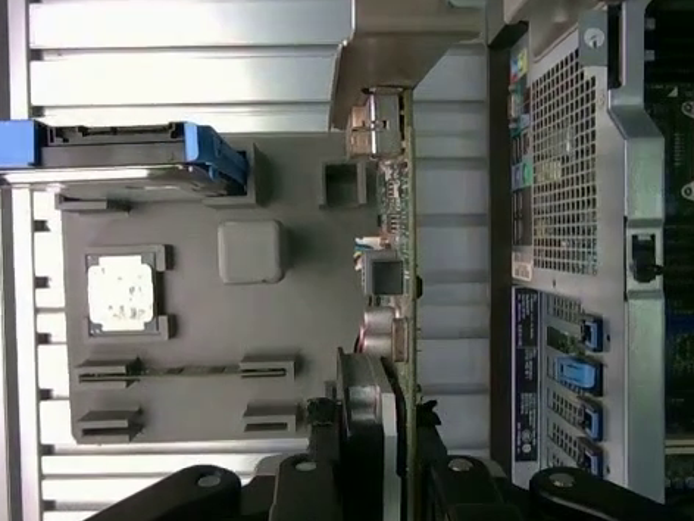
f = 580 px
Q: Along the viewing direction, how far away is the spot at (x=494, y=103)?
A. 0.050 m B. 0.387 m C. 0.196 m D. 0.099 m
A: B.
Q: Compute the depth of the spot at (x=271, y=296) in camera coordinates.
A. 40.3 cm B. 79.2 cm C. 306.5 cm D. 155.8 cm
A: A.
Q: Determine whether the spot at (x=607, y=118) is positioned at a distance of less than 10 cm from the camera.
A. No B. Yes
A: A.
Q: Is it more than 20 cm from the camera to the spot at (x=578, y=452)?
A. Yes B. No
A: A.
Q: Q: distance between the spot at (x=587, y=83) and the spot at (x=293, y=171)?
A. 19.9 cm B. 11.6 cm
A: A.
